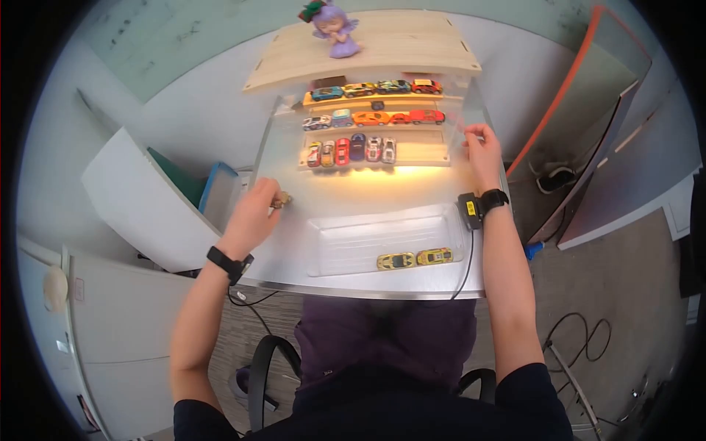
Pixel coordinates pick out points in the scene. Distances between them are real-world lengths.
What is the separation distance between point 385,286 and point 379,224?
11.8cm

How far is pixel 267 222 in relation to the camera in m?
0.38

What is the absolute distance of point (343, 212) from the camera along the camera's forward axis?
462mm

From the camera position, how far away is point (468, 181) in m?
0.44

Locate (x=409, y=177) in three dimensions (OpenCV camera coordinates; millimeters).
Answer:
(97, -100, 460)

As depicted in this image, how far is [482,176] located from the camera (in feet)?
1.23

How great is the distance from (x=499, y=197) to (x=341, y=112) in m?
0.34

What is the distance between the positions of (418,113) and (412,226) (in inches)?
9.01

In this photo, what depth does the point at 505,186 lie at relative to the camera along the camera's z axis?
411 mm

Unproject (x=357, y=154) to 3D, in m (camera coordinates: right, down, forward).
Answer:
(-0.013, -0.145, 0.452)

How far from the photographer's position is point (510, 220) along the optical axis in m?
0.34

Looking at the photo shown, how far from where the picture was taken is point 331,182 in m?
0.47

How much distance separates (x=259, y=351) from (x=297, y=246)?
0.28 meters

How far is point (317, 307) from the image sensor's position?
45.3 cm

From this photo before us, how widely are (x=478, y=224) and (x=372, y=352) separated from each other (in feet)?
1.10

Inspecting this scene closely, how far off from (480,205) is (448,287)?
0.530 ft

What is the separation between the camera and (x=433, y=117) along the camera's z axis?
0.40 metres

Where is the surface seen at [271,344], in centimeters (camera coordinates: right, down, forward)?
(-22.0, 28.7, 45.8)
